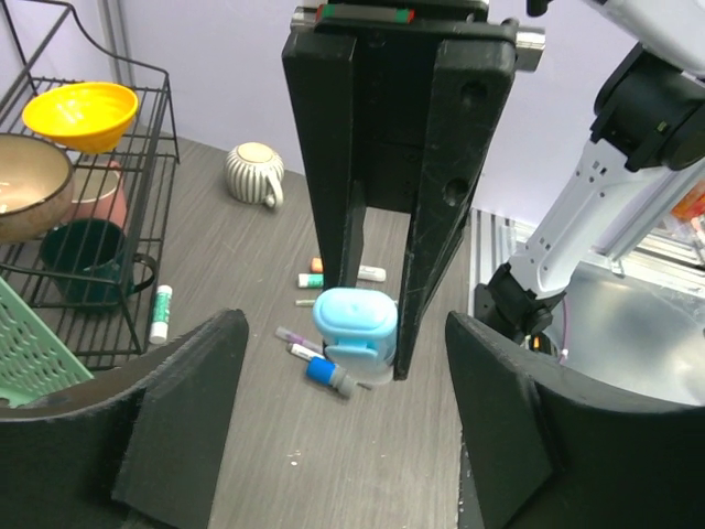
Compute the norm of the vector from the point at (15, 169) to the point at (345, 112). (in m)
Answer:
roughly 0.465 m
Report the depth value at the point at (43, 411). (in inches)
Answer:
roughly 2.4 in
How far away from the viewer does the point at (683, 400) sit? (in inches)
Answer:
roughly 25.5 in
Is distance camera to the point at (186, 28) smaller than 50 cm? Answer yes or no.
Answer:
no
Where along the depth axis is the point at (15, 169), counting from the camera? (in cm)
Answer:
roughly 44.3 cm
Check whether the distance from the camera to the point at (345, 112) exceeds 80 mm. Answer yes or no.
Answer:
yes
